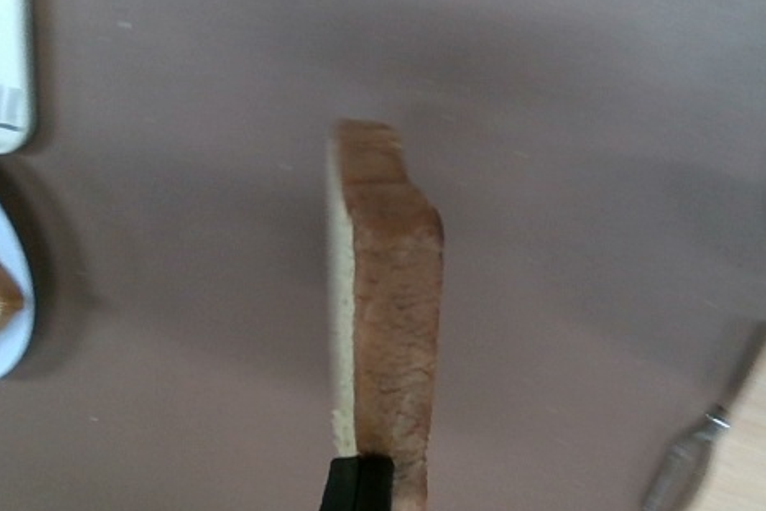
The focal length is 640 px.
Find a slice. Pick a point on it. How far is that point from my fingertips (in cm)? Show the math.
Where the fingertips would meet: pixel (362, 490), depth ~ 16.4 cm
Slice: pixel (387, 306), depth ~ 13.8 cm
Forward = object depth - fingertip depth = 13.8 - 16.4 = -2.6 cm
Right of the fingertips ~ 0.7 cm
Down from the fingertips ~ -4.9 cm
Distance = sqrt(forward**2 + right**2 + down**2) = sqrt((-2.6)**2 + 0.7**2 + (-4.9)**2) = 5.6 cm
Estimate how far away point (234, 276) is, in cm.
44.1
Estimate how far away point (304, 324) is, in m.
0.44
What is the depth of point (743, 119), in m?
0.32
